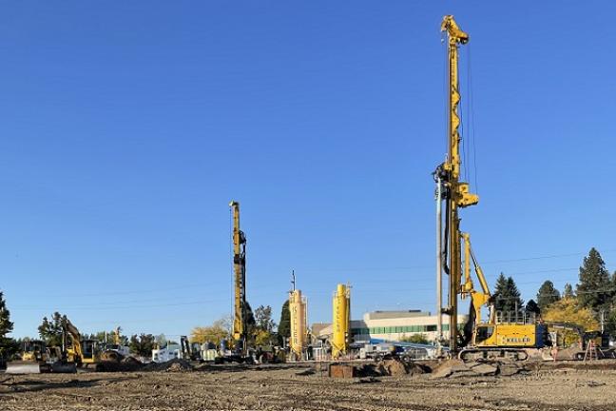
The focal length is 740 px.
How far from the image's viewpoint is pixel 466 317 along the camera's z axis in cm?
4719

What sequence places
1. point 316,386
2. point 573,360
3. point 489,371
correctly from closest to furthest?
point 316,386 → point 489,371 → point 573,360

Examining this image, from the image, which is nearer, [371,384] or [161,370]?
[371,384]

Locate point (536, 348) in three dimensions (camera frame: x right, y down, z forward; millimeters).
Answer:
(13335, 8345, 43000)

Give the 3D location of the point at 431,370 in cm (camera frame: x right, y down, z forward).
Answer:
(620, 831, 3716)

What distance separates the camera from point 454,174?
47.3 meters

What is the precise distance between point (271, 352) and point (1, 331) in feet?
87.7

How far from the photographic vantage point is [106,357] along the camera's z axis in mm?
55719

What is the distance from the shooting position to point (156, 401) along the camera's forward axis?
2202 centimetres

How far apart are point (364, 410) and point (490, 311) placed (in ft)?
94.0

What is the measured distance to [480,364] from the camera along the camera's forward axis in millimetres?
34375

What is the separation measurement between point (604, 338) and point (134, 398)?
118 feet

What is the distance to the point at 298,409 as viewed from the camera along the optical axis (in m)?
18.9

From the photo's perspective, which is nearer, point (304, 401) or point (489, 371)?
point (304, 401)

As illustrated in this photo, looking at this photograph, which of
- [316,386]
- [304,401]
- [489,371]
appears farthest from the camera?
[489,371]

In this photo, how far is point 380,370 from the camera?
3578 cm

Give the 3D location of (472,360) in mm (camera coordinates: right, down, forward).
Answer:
(9061, 8487, 40500)

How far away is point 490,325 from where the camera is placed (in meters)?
43.8

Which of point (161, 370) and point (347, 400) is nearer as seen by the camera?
point (347, 400)

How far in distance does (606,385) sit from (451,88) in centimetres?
2737

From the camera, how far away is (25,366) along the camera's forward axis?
46781 millimetres

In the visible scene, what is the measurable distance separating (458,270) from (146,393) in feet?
84.7

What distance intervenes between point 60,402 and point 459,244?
1176 inches
